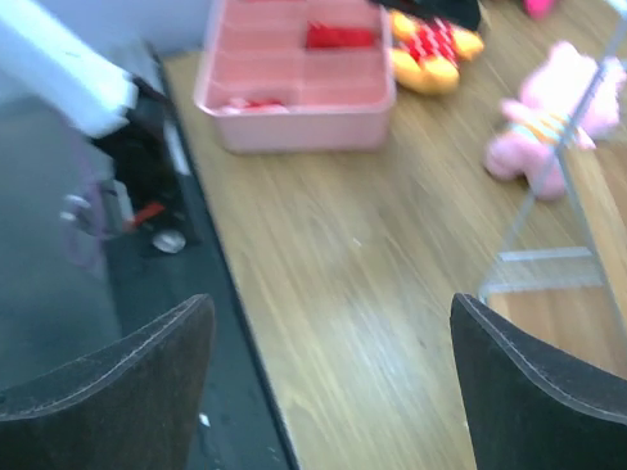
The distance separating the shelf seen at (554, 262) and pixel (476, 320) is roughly 0.500 m.
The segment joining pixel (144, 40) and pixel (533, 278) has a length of 0.673 m.
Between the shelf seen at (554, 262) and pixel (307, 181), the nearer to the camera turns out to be the shelf seen at (554, 262).
